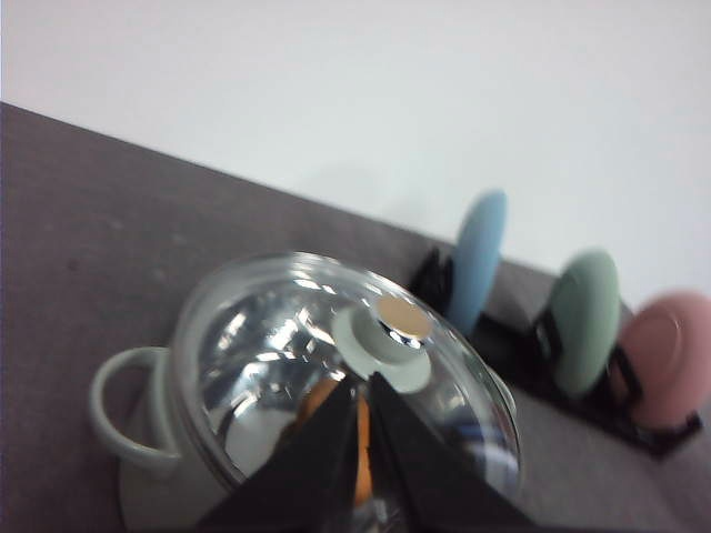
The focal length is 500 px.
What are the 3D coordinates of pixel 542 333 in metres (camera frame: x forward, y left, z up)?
(0.728, -0.249, -0.098)

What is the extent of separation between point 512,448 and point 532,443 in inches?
11.11

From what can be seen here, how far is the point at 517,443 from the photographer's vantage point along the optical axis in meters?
0.357

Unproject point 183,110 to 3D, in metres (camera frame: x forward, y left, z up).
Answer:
(0.704, 0.258, 0.216)

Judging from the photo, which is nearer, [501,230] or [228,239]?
[501,230]

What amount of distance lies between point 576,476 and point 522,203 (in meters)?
0.526

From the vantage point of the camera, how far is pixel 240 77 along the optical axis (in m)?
0.695

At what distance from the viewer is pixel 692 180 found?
1051mm

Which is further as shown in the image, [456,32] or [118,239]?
[456,32]

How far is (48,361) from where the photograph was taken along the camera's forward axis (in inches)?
15.69

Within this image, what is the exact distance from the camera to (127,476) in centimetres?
30.7

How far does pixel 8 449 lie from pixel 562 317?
607 millimetres

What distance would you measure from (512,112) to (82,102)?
636mm

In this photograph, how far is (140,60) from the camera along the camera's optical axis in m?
0.651

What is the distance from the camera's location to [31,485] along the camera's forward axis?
32.5 centimetres

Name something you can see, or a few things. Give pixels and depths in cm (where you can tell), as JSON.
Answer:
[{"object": "steamer", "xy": [146, 455], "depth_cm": 24.5}, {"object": "potato", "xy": [317, 403]}]

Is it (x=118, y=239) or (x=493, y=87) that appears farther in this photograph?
(x=493, y=87)

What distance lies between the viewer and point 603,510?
56.9cm
